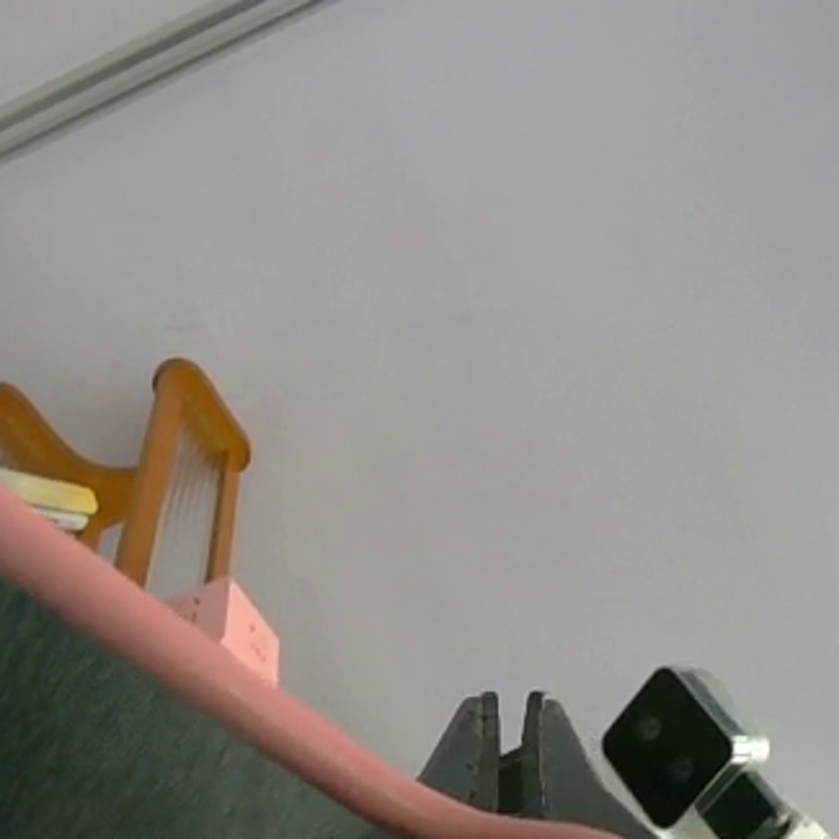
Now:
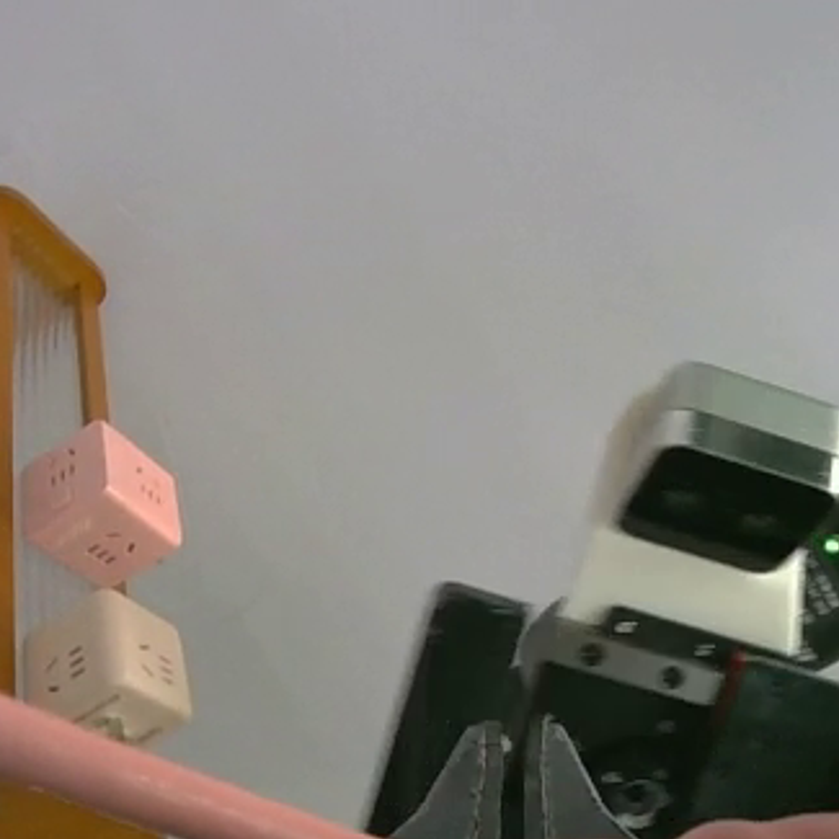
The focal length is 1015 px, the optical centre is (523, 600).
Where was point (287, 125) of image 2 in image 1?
[442, 348]
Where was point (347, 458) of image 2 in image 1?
[433, 647]
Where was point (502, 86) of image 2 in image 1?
[637, 347]
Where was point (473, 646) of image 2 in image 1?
moved
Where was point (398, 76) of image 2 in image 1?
[547, 324]
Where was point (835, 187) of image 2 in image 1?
out of view
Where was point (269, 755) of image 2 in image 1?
out of view
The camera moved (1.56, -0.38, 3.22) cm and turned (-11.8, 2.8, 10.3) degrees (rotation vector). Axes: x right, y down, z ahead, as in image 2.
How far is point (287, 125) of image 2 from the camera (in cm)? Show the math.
Match in image 1: (442, 348)
Lens distortion: small
Without the rotation = (442, 348) rotated by (11.8, -2.8, -10.3) degrees = (317, 135)
Parallax in x = 317 − 287 = 30 px
Pixels from centre = 317 − 523 = -206 px
Depth = (focal length × move right − pixels from centre × move ahead) ÷ parallax = (1015 × 1.56 − (-206) × 3.22) ÷ 30 = (1583.4 − (-663.32)) ÷ 30 = 2246.72 ÷ 30 = 74.9 cm
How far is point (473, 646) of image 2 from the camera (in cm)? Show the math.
Match in image 1: it moved, so can't triangulate
Estimated depth ≈ 21.8 cm
